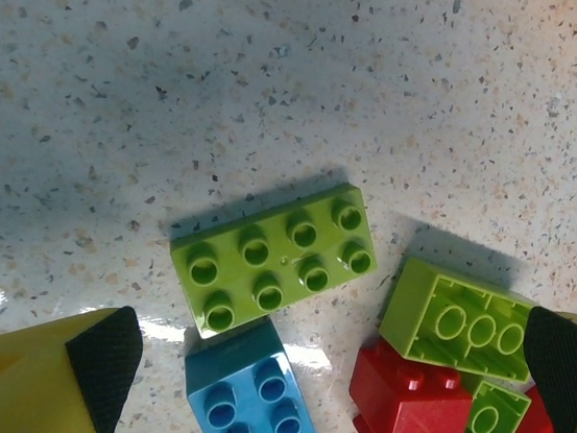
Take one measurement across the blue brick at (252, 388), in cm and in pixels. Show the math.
Actual size ≈ 3.1 cm
Edges: (193, 412), (293, 373)
Apparent size = sqrt((293 - 193)^2 + (412 - 373)^2) = 107 px
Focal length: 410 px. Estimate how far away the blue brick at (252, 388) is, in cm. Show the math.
Distance = focal length * actual size / apparent size = 410 * 3.1 / 107 = 11.9 cm
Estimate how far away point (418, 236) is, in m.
0.160
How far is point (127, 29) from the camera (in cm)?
11.3
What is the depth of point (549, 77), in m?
0.170
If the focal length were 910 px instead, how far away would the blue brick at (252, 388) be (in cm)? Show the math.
Distance = focal length * actual size / apparent size = 910 * 3.1 / 107 = 26.4 cm
